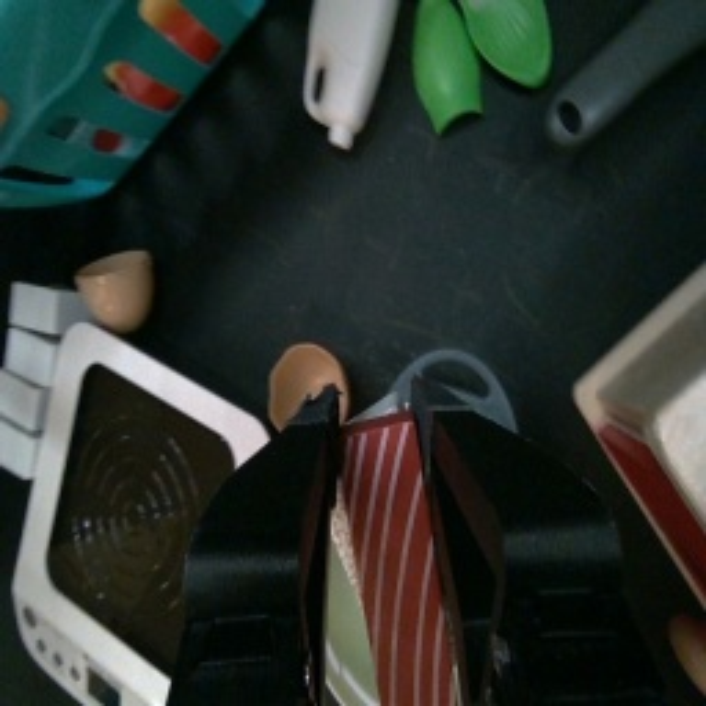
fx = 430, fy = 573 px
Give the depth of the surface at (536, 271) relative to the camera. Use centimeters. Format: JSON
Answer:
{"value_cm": 22.2}
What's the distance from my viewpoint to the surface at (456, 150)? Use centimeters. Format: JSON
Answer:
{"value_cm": 23.3}
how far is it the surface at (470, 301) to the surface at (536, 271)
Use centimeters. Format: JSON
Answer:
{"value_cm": 3.5}
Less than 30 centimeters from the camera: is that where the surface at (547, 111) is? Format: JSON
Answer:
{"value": true}
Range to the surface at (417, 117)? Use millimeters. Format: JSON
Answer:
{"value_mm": 238}
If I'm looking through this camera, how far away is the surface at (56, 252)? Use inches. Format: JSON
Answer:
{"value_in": 12.0}
